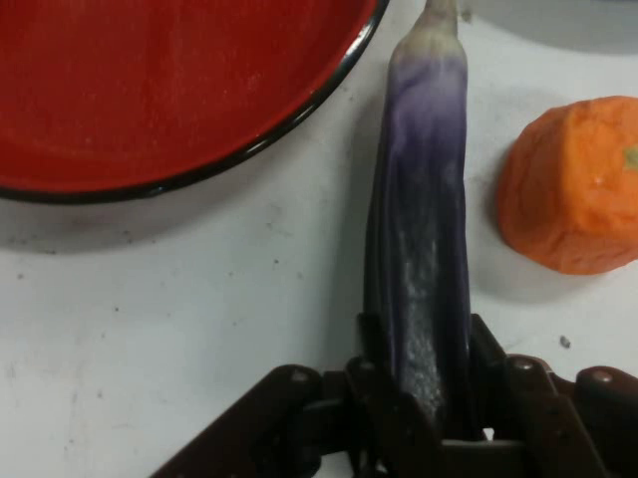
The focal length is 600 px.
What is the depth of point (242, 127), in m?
0.241
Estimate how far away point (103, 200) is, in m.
0.209
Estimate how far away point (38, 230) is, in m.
0.245
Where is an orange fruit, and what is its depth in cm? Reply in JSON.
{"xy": [573, 183], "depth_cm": 19.0}
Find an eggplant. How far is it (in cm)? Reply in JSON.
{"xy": [424, 220], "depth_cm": 17.3}
